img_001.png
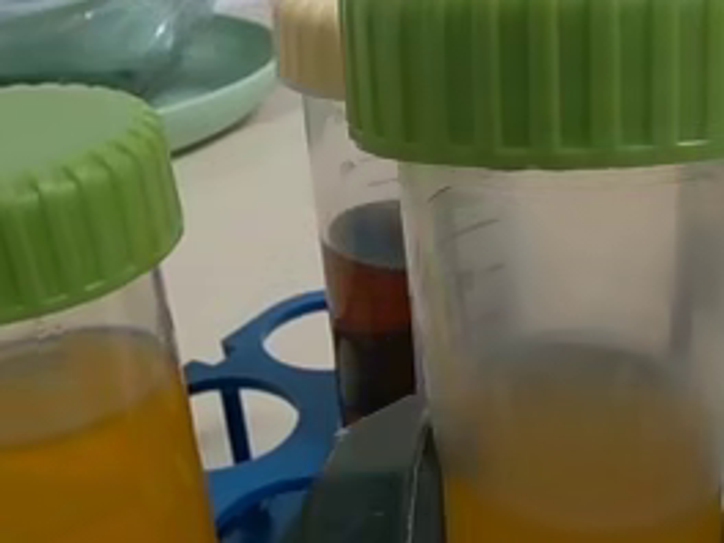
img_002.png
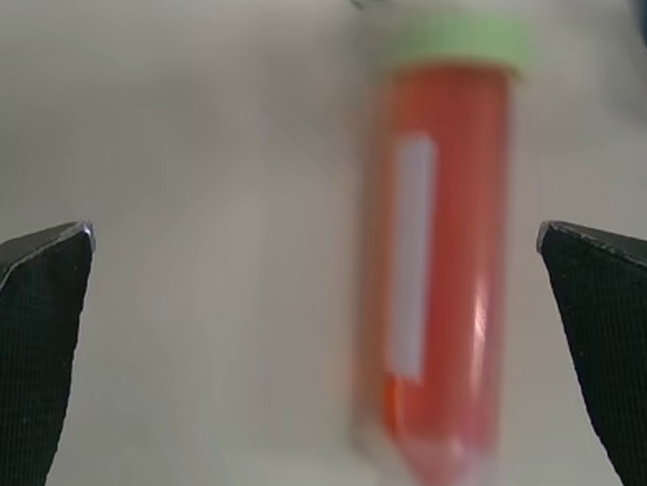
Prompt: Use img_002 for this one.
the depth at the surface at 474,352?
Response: 16 centimeters

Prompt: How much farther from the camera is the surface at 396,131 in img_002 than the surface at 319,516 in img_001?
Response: 8 centimeters

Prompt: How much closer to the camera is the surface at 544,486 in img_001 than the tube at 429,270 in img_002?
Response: 8 centimeters

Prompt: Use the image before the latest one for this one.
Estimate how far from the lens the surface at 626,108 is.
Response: 7 centimeters

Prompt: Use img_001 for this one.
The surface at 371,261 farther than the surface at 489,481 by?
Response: 8 centimeters

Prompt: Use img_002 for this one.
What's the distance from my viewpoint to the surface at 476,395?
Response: 16 centimeters

